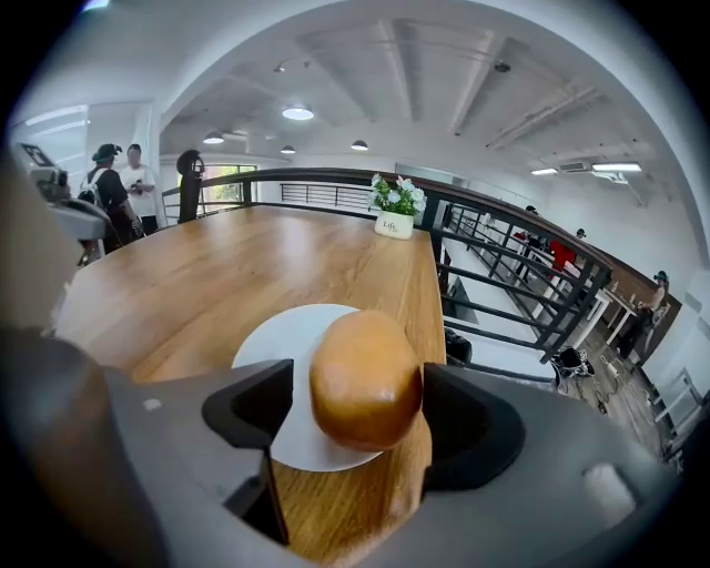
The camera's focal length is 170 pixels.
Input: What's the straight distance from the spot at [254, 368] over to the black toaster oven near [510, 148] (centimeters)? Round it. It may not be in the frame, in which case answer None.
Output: None
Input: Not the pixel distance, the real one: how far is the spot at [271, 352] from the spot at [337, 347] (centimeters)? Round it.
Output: 9 centimetres.
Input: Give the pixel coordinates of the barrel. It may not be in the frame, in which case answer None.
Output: None
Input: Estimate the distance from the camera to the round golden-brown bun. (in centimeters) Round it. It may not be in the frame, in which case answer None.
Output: 7 centimetres.
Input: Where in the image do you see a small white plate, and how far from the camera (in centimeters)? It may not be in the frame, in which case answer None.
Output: [277, 344], 14 centimetres
